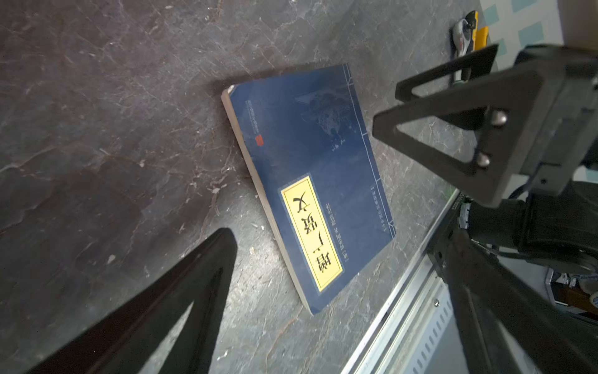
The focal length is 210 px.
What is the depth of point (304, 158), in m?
0.178
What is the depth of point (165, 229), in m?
0.147
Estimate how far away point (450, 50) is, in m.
0.380
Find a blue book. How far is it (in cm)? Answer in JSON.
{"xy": [296, 118], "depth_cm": 17.6}
